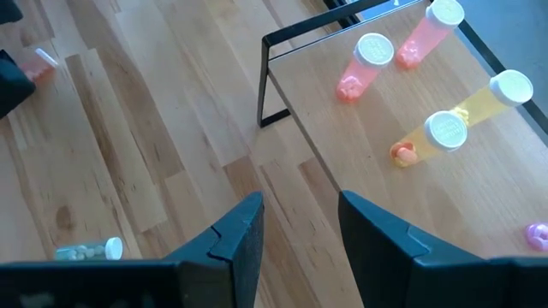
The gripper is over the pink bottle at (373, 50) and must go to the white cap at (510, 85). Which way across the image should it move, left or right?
right
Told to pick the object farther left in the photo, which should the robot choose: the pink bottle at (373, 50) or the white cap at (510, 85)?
the pink bottle
